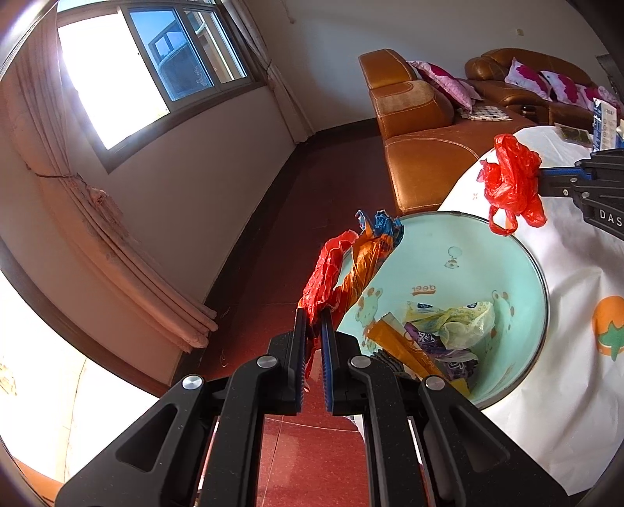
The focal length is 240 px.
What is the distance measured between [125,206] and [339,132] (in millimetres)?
2311

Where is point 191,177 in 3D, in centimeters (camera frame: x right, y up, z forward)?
(-62.5, 40.5, 108.4)

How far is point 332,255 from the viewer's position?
0.117m

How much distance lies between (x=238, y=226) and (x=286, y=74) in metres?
1.858

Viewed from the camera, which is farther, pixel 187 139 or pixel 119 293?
pixel 187 139

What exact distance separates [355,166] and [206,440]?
1972mm

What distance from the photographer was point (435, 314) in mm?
298

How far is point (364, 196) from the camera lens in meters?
1.484

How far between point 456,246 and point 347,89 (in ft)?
8.315

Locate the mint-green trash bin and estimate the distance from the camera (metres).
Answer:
[519,254], 0.176 metres

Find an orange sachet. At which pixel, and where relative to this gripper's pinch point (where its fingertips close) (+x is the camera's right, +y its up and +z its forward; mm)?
[406, 347], offset (122, -84, 150)

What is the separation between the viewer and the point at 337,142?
7.842 feet

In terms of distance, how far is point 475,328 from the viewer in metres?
0.234

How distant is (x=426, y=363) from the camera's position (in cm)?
26.4

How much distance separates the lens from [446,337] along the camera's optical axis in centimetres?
27.8

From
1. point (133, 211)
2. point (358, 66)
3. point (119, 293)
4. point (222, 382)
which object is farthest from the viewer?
point (358, 66)

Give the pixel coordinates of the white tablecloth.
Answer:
(566, 312)

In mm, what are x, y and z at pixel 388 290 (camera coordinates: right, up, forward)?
(106, -48, 322)

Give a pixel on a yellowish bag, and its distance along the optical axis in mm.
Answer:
(464,324), 257 mm

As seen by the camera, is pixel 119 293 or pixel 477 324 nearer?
pixel 477 324

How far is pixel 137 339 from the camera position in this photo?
27.07 inches
